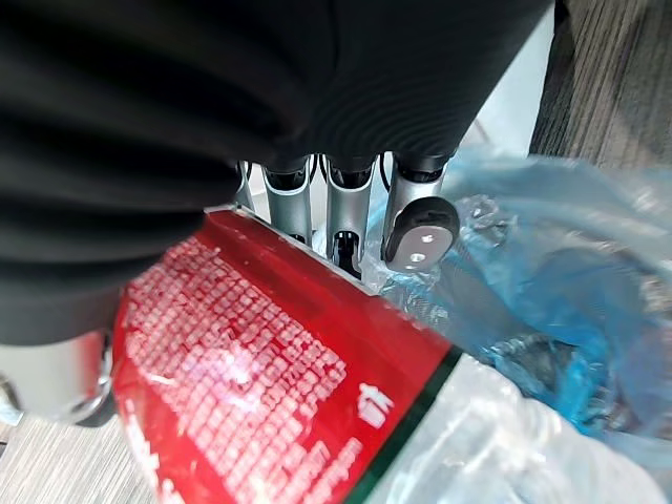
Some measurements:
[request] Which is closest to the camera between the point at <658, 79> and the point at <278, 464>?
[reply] The point at <278, 464>.
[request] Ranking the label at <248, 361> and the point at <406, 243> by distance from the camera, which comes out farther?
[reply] Farther: the point at <406, 243>
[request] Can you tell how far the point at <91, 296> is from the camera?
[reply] Depth: 6.5cm.
